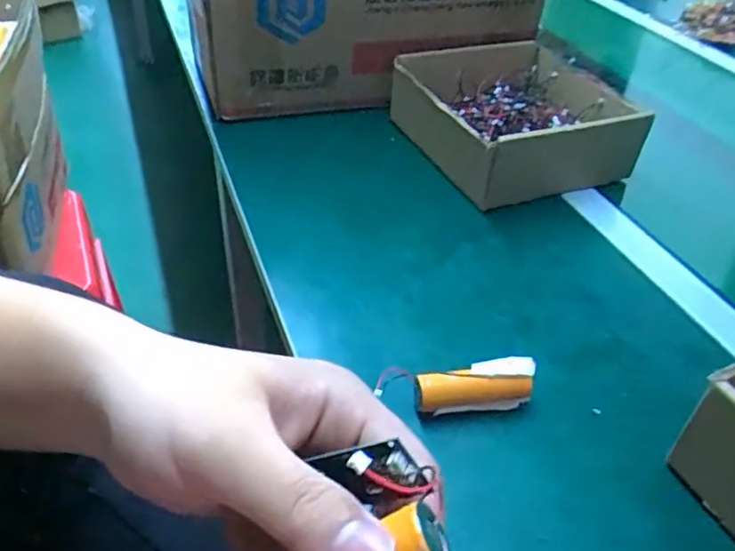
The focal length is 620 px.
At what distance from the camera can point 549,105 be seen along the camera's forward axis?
68.4 cm

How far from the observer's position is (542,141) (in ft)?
1.757

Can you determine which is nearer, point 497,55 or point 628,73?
point 497,55

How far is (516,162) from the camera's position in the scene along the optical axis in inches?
21.87

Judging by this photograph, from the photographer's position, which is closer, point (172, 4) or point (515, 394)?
point (515, 394)

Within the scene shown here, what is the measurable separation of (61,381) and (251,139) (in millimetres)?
507

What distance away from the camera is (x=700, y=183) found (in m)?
1.359

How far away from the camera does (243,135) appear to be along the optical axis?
0.688 m

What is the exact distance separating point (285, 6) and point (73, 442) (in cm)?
50.2

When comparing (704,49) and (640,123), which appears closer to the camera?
(640,123)

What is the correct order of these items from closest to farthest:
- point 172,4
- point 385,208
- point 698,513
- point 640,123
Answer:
1. point 698,513
2. point 640,123
3. point 385,208
4. point 172,4

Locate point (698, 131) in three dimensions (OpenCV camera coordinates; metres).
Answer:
(0.668, -0.292, 1.252)

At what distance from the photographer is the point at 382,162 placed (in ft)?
2.261

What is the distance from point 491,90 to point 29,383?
0.590 metres

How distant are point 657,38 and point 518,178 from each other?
0.752 meters

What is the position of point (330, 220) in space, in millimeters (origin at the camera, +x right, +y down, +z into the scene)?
(-42, -62, 701)

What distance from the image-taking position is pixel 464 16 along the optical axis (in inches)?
26.86

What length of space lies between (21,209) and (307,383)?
0.533 meters

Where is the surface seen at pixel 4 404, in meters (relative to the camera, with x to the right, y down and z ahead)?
(-0.138, 0.049, 0.236)

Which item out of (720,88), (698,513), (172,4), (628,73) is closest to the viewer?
(698,513)

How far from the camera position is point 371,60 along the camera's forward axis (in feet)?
2.190

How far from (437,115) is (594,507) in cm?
38.4

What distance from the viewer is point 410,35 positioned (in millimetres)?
679
